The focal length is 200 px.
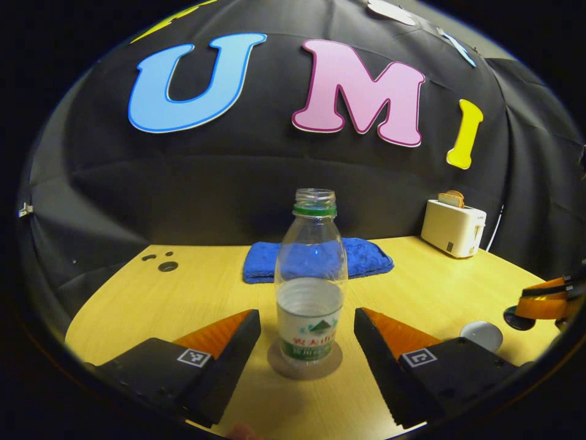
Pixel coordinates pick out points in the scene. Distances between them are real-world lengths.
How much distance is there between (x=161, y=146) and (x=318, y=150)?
36.4 centimetres

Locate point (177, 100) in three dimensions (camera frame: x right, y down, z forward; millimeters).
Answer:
(-257, -291, 289)

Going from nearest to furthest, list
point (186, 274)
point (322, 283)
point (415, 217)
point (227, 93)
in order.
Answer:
point (322, 283)
point (227, 93)
point (186, 274)
point (415, 217)

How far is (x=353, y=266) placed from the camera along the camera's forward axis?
0.40m

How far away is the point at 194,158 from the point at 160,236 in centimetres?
27.3

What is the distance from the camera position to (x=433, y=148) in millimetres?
439

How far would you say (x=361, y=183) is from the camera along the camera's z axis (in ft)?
1.54

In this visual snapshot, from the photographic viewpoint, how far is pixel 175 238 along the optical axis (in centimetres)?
47.7

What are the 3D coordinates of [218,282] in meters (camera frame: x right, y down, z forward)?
(-0.156, 0.145, 0.364)

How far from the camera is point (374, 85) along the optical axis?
1.076ft

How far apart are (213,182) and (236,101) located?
0.691 feet

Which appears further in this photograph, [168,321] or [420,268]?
[420,268]

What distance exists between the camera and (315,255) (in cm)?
14.0

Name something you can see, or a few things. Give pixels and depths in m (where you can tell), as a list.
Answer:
- round brownish coaster [306, 371]
- open teacup [481, 335]
- desk [205, 293]: 0.325 m
- folded blue towel [365, 258]: 0.420 m
- water bottle [311, 283]

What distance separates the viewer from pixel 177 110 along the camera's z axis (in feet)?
0.99

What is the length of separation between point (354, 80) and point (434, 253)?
0.59 meters

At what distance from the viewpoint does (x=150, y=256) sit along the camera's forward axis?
43.1cm
